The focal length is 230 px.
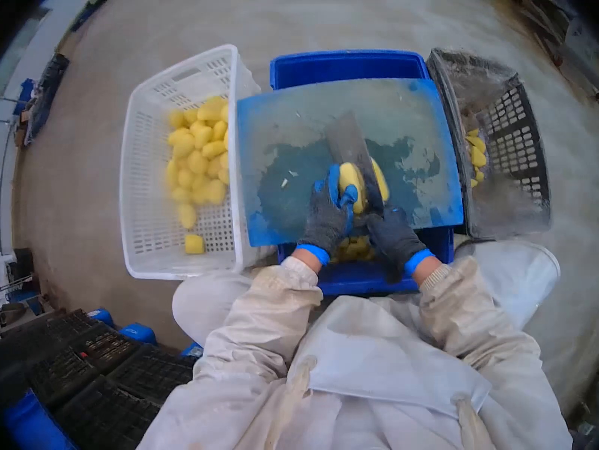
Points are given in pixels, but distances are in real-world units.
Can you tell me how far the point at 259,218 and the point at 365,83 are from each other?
37.9 cm

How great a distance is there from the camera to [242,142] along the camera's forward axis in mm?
476

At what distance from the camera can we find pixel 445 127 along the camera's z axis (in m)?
0.41

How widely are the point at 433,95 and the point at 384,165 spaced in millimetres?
230

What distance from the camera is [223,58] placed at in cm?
50.1

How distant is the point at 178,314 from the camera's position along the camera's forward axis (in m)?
0.37

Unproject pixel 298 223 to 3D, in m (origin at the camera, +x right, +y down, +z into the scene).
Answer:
(-0.001, -0.003, 0.466)

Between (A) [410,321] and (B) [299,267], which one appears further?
(A) [410,321]

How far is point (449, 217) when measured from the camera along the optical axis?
413mm

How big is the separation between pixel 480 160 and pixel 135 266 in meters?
1.22

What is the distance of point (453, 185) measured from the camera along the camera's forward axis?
1.345 ft

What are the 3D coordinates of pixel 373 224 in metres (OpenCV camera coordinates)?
(0.117, -0.002, 0.352)

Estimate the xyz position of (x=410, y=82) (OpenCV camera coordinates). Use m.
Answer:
(0.251, -0.334, 0.414)

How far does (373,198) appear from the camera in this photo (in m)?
0.38

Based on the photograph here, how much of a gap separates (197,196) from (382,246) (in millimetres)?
703

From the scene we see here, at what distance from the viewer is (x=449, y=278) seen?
0.25 metres

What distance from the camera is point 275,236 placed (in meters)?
0.48

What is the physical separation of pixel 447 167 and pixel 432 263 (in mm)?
249

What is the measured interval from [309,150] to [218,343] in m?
0.38
